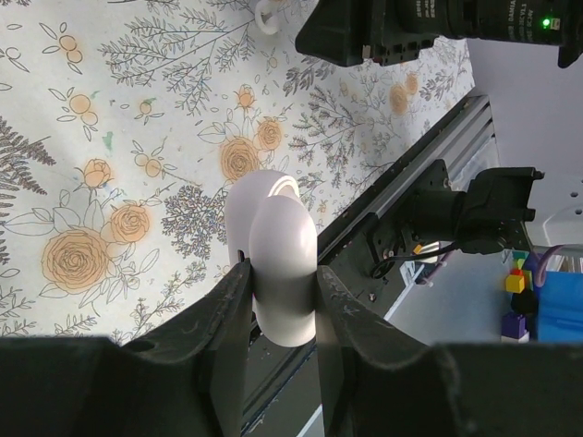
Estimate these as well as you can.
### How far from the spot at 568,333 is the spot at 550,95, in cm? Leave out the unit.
43.9

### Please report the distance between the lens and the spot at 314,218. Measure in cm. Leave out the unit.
40.1

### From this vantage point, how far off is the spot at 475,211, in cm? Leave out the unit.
42.2

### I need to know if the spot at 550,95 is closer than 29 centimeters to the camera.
Nope

